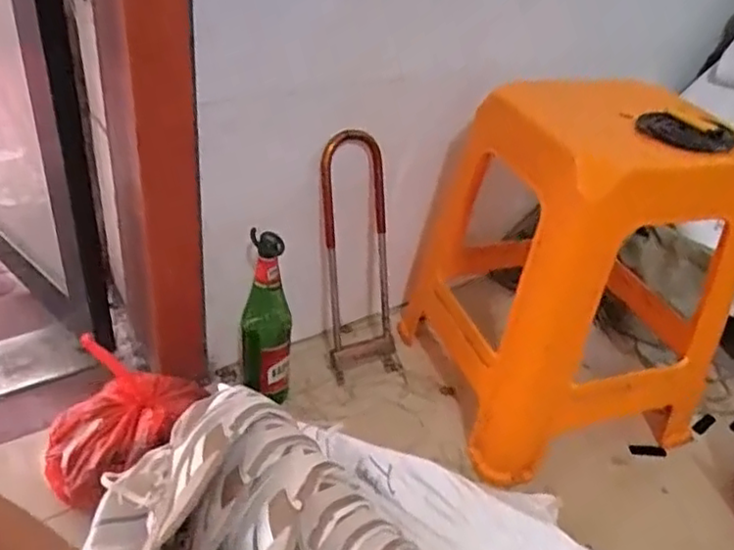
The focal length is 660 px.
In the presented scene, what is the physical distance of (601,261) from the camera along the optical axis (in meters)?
0.825

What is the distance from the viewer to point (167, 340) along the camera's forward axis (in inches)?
48.87

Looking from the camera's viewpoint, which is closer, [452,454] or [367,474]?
[367,474]

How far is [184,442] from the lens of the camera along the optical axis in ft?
2.132

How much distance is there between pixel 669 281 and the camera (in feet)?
3.740

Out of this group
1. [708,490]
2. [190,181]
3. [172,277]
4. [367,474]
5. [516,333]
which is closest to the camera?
[367,474]

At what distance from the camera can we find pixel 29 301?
3.582 ft

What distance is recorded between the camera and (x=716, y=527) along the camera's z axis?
0.928 meters

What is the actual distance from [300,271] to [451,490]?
1.551 feet

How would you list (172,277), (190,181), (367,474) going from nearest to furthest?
(367,474)
(190,181)
(172,277)

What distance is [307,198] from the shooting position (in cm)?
103.2

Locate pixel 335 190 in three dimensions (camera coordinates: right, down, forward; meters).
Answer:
(-0.048, -0.130, 1.018)

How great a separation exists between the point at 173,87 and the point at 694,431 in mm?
960

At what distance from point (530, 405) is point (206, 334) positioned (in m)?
0.596

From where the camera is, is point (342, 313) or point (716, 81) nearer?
point (342, 313)

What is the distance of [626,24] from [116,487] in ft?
4.261

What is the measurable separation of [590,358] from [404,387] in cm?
38.8

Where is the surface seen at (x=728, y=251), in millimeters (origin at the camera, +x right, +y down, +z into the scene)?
(472, -31, 872)

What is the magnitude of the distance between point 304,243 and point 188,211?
20.4 centimetres

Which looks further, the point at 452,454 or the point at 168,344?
the point at 168,344

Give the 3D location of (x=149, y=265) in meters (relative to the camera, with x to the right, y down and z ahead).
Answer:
(-0.400, -0.017, 1.209)

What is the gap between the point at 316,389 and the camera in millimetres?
1015

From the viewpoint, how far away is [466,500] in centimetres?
76.0
